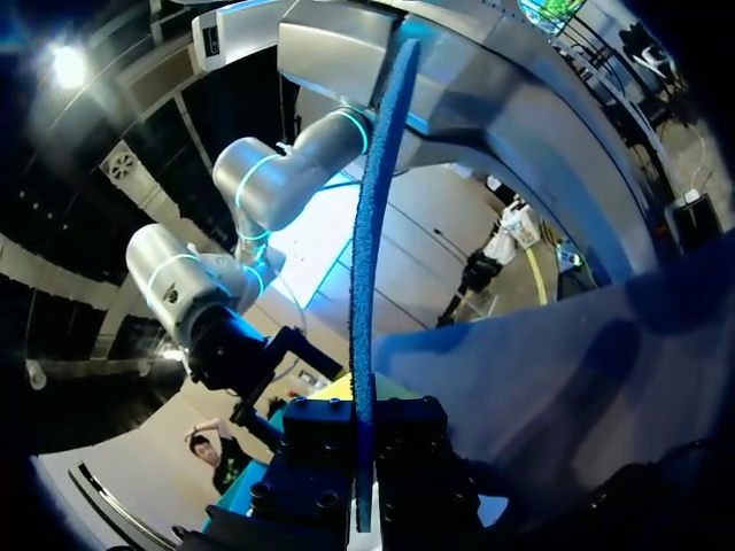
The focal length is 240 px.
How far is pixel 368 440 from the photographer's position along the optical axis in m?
0.073

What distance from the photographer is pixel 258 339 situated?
22.7 cm

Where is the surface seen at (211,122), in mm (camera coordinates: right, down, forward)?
(-2606, -2697, 2834)

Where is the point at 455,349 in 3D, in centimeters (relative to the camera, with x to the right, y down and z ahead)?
(16.3, 12.4, 40.9)

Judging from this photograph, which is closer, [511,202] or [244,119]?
[511,202]

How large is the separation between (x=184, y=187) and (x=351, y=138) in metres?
4.523

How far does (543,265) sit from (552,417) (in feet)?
5.616

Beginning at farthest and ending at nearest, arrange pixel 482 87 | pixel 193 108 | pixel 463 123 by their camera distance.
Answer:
1. pixel 193 108
2. pixel 463 123
3. pixel 482 87

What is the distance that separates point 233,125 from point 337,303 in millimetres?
3801

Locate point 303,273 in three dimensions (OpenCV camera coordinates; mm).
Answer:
(-472, -57, 1813)

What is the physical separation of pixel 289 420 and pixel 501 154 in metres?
0.579

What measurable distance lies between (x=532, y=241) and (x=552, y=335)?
194.4 centimetres

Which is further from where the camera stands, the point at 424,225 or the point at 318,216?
the point at 424,225

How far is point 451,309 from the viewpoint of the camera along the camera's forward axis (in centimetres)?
236.6

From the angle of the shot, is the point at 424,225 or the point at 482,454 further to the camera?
the point at 424,225

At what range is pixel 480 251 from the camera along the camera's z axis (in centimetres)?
220.1

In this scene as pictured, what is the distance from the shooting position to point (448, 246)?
7.970 feet

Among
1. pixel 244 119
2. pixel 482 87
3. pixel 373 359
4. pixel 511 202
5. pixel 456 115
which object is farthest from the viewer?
pixel 244 119

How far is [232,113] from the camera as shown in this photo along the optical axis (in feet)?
9.724

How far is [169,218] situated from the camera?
11.120 ft

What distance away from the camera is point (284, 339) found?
0.790 feet

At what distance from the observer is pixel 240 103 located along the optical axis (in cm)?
289.6

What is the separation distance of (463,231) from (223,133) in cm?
424.0
